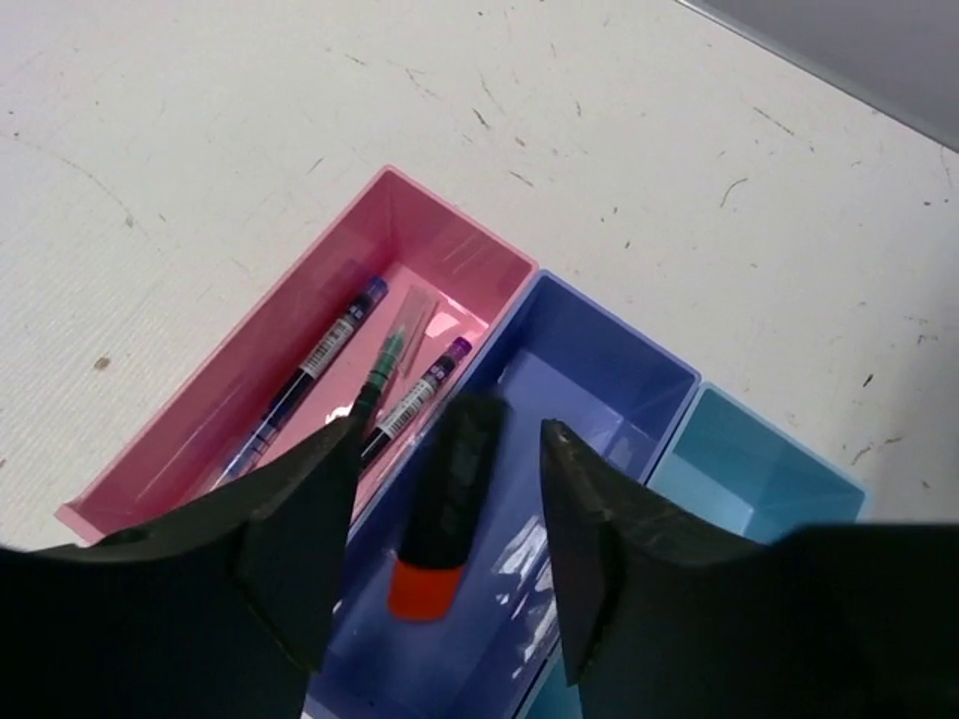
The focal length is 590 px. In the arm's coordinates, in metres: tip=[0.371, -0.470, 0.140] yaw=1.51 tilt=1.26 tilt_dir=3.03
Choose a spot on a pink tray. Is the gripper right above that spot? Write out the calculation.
Pink tray: at (397, 232)
Spot straight below the gripper: (424, 485)
Offset right in the picture ≈ -0.015 m
Offset up in the picture ≈ 0.115 m
Picture right, in the arm's axes = (cos(yaw), sin(yaw)) = (cos(1.51), sin(1.51)) = (0.061, 0.998)
Picture up, in the arm's axes = (-sin(yaw), cos(yaw)) = (-0.998, 0.061)
Move = offset right * picture right + offset up * picture up = -0.015 * (0.061, 0.998) + 0.115 * (-0.998, 0.061) = (-0.116, -0.008) m
New position = tip + move = (0.371, -0.470) + (-0.116, -0.008) = (0.255, -0.478) m
Distance to move = sqrt((-0.116)^2 + (-0.008)^2) = 0.116 m
Lined up (within 0.02 m)? 0.116 >= 0.02, so no
